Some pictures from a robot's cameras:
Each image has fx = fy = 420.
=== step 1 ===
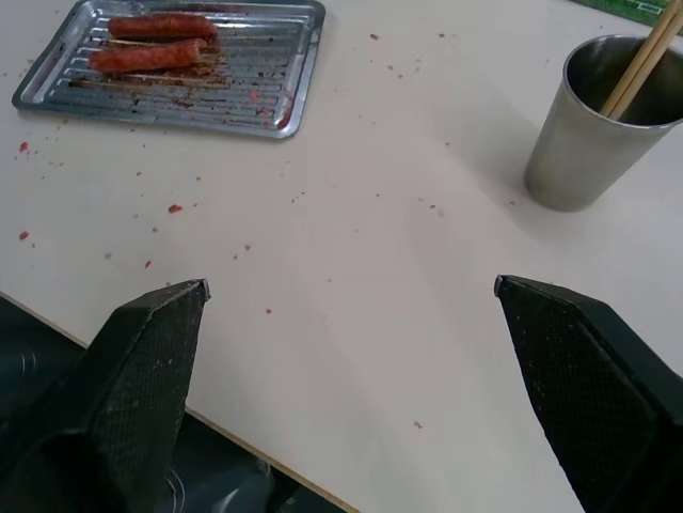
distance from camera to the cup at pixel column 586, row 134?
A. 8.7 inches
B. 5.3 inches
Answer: A
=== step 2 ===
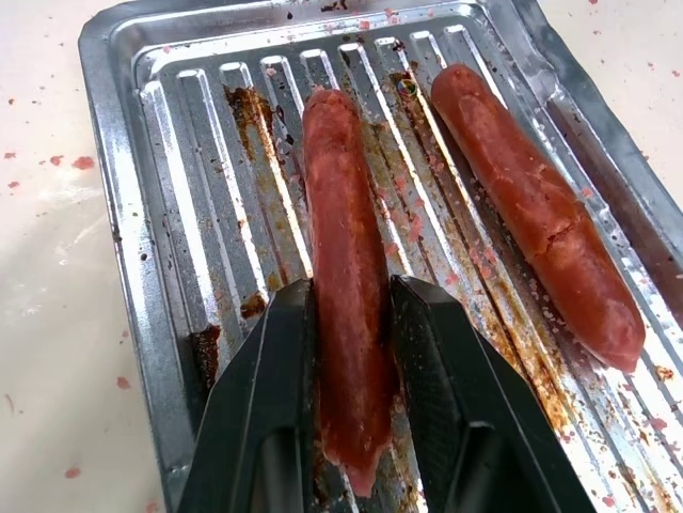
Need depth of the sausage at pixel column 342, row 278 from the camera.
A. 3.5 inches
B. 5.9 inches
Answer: A
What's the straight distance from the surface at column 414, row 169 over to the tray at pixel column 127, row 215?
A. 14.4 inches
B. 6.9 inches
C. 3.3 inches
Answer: C
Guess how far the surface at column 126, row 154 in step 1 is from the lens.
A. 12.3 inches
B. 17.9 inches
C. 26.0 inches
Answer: A
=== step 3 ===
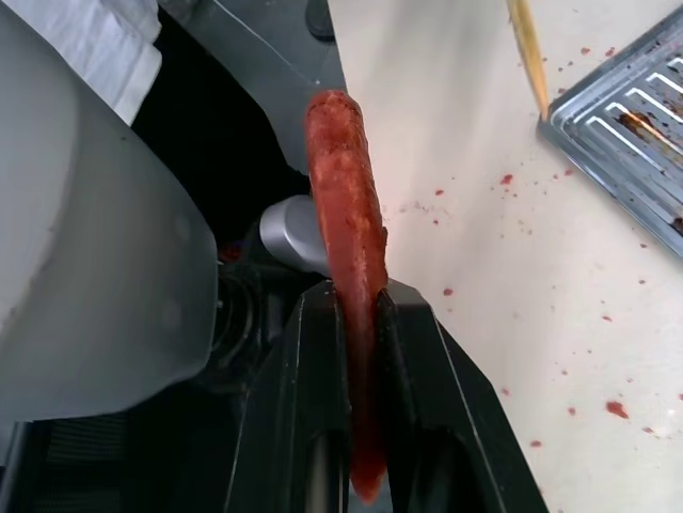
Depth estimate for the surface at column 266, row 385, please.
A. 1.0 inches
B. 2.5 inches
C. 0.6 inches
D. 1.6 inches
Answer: B
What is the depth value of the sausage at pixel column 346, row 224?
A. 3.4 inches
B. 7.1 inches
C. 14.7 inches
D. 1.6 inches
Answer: A
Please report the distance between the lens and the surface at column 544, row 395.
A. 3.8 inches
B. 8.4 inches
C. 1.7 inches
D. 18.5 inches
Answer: B
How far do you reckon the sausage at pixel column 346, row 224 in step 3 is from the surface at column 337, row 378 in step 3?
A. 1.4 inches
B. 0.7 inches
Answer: A
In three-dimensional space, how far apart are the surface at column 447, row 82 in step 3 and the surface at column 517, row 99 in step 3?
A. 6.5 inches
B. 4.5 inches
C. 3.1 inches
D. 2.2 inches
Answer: D
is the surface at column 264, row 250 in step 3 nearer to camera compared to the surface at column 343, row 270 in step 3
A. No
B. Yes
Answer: A
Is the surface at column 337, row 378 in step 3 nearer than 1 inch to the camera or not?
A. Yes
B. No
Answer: B
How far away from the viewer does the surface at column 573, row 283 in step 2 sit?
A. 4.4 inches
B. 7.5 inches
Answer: A
